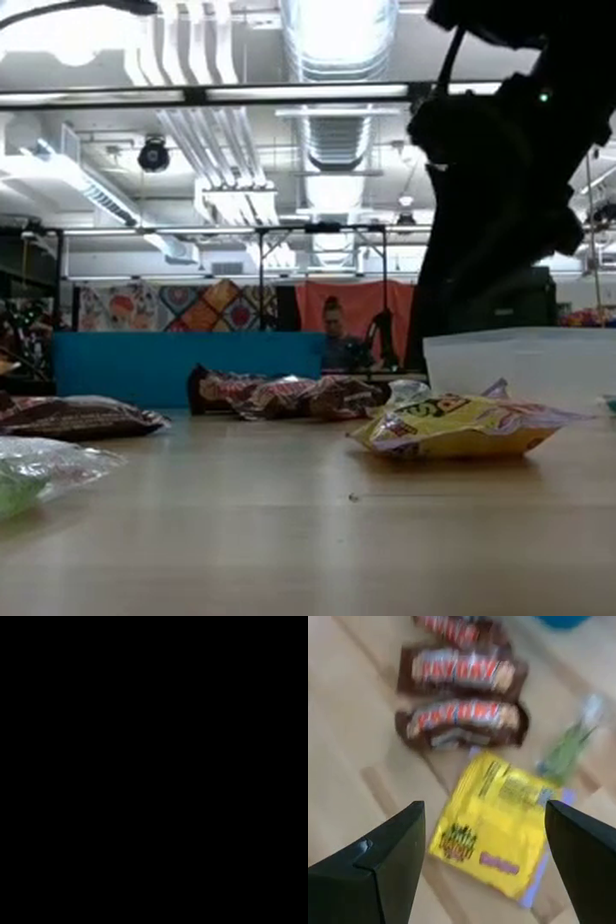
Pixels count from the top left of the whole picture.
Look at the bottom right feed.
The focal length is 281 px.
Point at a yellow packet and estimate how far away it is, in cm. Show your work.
Position in the image: (494, 826)
Opposite edges: (474, 876), (525, 771)
Apparent size = sqrt((525 - 474)**2 + (876 - 771)**2) = 117 px
Physical size ~ 7.5 cm
Depth = focal length * physical size / apparent size = 281 * 7.5 / 117 = 18.0 cm
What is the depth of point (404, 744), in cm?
20.8
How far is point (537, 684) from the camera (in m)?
0.213
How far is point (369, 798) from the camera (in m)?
0.199
